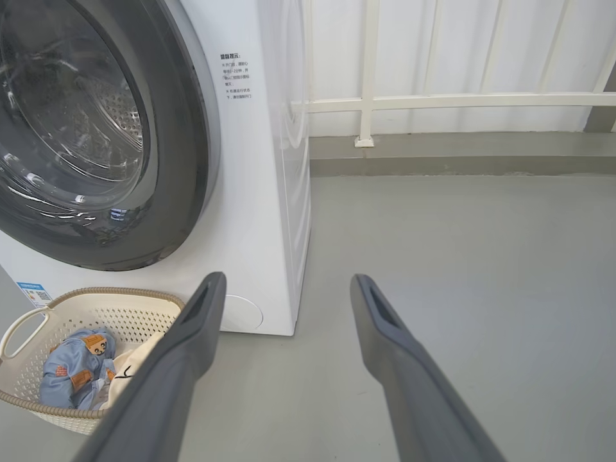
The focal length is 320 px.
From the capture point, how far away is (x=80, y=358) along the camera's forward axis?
0.48 meters

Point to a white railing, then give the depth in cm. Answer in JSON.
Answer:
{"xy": [445, 101], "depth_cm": 110.0}

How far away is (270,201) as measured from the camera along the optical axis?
0.41m

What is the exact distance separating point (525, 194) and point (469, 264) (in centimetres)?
41.7

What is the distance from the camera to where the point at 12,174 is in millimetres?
421

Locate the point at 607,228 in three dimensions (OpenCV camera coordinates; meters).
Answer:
(0.743, -0.006, 0.824)

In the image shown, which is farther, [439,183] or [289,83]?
[439,183]

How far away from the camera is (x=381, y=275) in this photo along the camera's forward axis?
0.72m

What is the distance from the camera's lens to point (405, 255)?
2.555ft

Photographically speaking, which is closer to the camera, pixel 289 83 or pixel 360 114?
pixel 289 83

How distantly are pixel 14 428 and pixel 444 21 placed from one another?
1.44m

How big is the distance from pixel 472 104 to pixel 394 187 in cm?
39.7

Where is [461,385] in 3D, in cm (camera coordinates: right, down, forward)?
(23.8, 24.0, 50.9)

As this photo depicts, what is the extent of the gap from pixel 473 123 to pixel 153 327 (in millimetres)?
1259

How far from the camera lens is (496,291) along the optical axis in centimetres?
66.9

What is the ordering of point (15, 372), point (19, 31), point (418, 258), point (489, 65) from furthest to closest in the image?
1. point (489, 65)
2. point (418, 258)
3. point (15, 372)
4. point (19, 31)

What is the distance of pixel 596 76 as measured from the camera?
105.6 cm

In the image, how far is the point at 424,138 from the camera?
1218mm
